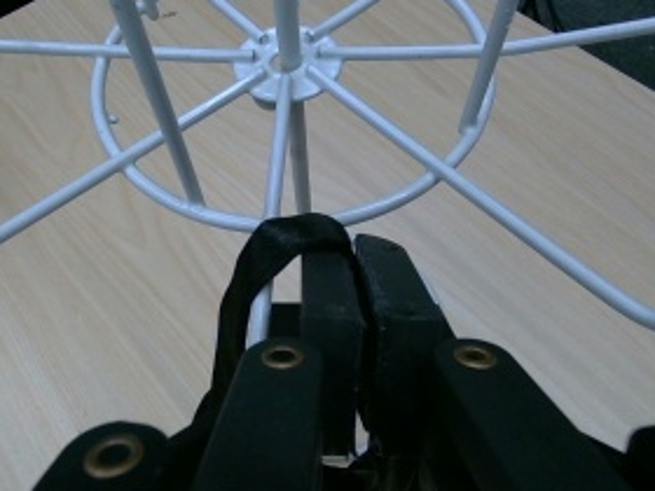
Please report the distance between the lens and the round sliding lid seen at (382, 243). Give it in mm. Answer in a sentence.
I don't see any round sliding lid in this image.
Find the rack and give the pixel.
(281, 68)
